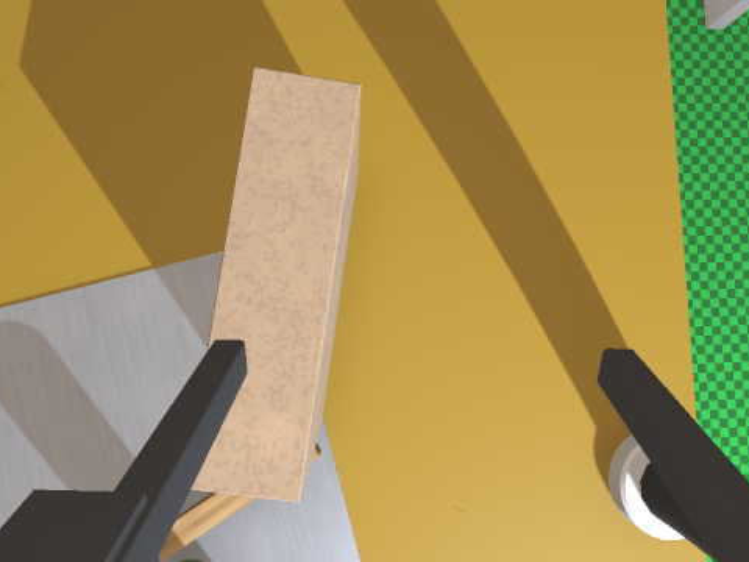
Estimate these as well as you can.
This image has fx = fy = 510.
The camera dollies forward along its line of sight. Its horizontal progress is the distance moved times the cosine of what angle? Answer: 86 deg
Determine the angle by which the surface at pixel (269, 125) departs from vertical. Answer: 90 deg
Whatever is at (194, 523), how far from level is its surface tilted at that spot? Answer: 0 deg
